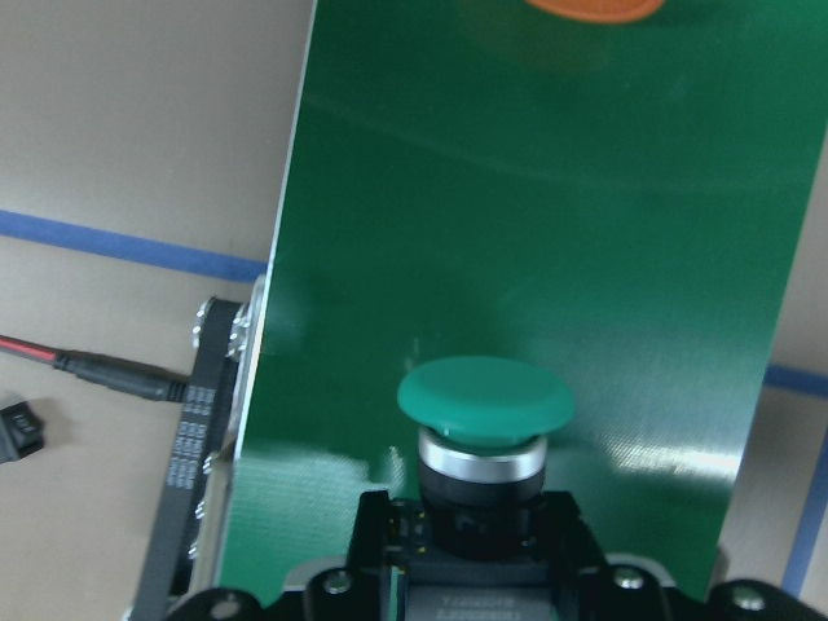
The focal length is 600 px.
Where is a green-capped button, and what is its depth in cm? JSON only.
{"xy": [481, 401], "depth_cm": 14.3}
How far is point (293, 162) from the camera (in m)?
0.169
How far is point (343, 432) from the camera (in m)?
0.178
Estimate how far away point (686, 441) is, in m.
0.176
